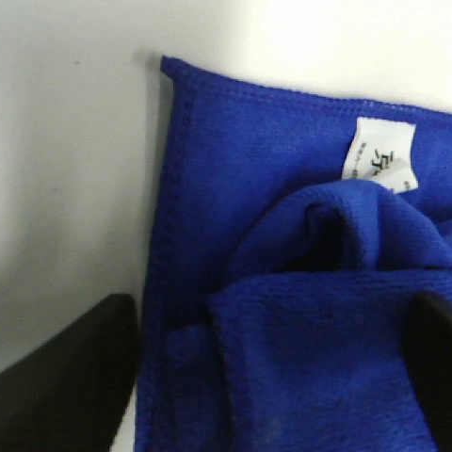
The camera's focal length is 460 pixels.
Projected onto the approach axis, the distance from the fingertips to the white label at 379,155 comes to 4.8 cm.
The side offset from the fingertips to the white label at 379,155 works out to 3.7 cm right.
